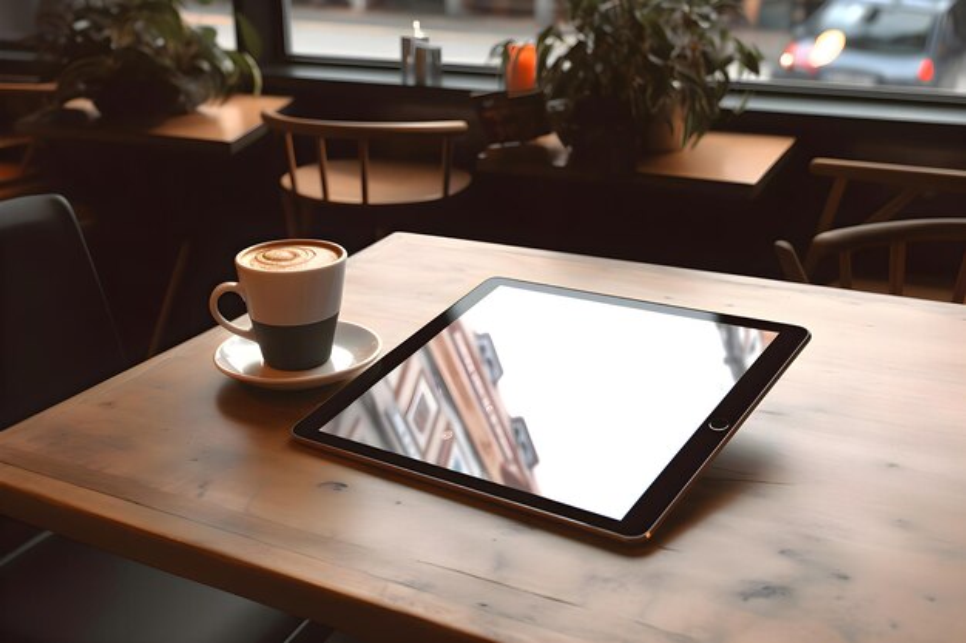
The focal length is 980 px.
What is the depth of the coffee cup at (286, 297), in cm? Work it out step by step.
Edge pixels: (208, 305), (341, 305)
Physical size ≈ 13.1 cm
Apparent size = 341 − 208 = 133 px
Distance = focal length × physical size ÷ apparent size = 980 × 13.1 ÷ 133 = 96.5 cm
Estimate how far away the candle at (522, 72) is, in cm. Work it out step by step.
Edge pixels: (520, 42), (520, 94)
Physical size ≈ 14.1 cm
Apparent size = 94 − 42 = 52 px
Distance = focal length × physical size ÷ apparent size = 980 × 14.1 ÷ 52 = 265.7 cm
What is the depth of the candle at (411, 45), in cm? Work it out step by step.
Edge pixels: (417, 19), (406, 84)
Physical size ≈ 20.4 cm
Apparent size = √((417 − 406)² + (84 − 19)²) = 66 px
Distance = focal length × physical size ÷ apparent size = 980 × 20.4 ÷ 66 = 302.9 cm
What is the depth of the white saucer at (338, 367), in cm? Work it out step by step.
Edge pixels: (216, 367), (381, 345)
Physical size ≈ 17.1 cm
Apparent size = √((381 − 216)² + (367 − 345)²) = 166 px
Distance = focal length × physical size ÷ apparent size = 980 × 17.1 ÷ 166 = 101.0 cm
